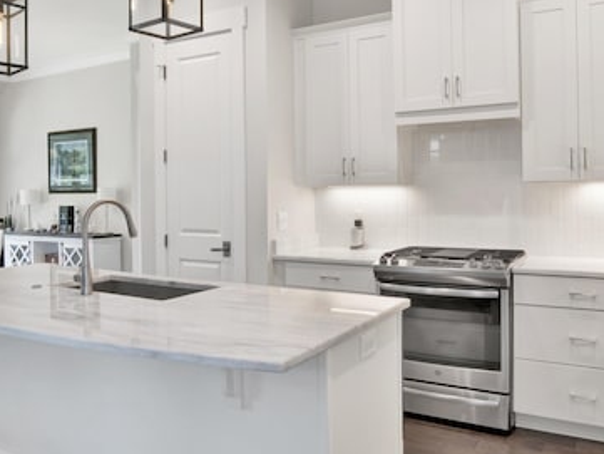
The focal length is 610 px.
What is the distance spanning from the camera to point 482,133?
3.91m

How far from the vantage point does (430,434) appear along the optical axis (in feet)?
11.1

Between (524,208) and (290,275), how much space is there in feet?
4.93

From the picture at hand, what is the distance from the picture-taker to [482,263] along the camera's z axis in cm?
339

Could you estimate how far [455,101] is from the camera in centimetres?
361

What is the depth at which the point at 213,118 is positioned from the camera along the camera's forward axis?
402cm

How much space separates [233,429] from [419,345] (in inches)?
69.6

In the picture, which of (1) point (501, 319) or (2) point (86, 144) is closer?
(1) point (501, 319)

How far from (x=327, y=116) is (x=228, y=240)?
106 cm

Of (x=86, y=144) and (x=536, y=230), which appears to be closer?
(x=536, y=230)

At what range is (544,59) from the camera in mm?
3455

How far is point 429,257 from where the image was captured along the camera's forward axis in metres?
3.60

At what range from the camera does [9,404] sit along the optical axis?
8.90ft

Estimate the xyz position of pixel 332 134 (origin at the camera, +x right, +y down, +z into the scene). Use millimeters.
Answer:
(197, -618, 4083)

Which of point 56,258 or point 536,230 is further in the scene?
point 56,258

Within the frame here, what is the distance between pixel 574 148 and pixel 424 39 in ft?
3.45

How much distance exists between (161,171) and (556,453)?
2899 millimetres

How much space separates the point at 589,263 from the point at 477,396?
95cm

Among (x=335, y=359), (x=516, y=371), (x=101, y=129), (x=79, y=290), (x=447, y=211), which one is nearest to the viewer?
(x=335, y=359)

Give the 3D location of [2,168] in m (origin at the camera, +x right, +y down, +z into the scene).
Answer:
(-3.95, -0.77, 7.78)

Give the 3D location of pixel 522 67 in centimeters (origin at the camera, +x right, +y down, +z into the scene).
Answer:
(124, -90, 351)

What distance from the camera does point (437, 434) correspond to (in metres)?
3.39

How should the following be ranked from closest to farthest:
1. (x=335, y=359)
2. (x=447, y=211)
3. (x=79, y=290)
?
(x=335, y=359) → (x=79, y=290) → (x=447, y=211)
